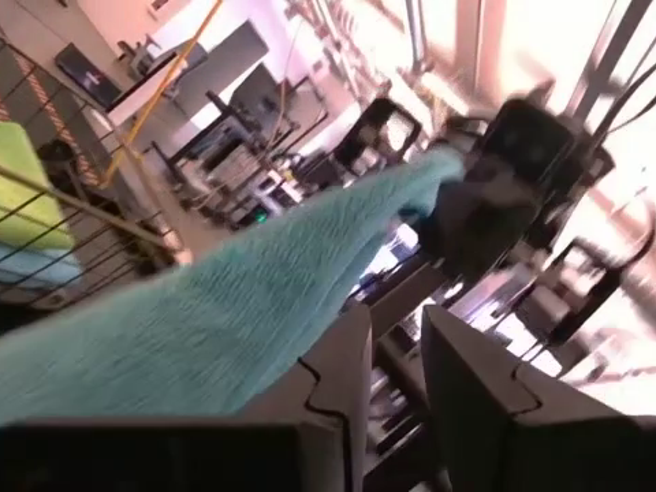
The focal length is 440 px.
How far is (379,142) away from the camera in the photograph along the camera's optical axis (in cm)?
29.5

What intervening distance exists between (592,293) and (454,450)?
0.738 ft

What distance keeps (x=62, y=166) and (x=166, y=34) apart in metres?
4.30

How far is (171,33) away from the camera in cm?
427.7

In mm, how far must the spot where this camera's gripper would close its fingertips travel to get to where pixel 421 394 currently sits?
940

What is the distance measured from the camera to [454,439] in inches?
3.11

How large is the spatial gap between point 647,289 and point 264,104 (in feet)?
12.23

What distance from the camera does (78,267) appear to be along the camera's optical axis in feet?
1.32

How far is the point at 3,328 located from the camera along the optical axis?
0.35 metres

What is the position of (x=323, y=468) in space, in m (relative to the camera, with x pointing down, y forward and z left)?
(0.022, 0.043, 0.000)

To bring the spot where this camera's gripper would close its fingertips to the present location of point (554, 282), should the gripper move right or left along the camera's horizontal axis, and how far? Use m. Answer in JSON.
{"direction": "right", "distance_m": 0.120}

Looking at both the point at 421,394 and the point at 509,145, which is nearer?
the point at 509,145

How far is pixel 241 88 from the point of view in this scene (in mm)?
4301

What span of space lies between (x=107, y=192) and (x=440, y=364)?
2.206ft

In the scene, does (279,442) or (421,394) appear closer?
(279,442)

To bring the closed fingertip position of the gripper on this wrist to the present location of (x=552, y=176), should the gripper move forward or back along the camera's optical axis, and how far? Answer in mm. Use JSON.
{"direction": "forward", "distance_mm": 162}

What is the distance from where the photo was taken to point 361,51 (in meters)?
4.40

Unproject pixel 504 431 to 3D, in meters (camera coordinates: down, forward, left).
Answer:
(0.026, 0.059, -0.024)

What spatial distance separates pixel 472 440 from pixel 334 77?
4.76 meters

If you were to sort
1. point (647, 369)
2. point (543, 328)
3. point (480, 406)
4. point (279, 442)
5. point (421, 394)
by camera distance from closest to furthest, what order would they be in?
point (279, 442), point (480, 406), point (543, 328), point (421, 394), point (647, 369)

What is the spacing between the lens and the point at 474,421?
6.9 centimetres

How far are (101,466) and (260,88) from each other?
4548mm

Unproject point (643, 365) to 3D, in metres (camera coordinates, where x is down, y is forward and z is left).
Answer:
(1.024, 3.564, -2.695)

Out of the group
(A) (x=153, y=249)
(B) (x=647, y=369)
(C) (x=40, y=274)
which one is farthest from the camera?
(B) (x=647, y=369)

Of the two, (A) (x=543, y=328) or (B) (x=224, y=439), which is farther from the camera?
(A) (x=543, y=328)

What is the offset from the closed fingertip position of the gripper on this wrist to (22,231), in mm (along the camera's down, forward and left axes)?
(-31, 238, 247)

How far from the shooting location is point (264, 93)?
427.2 centimetres
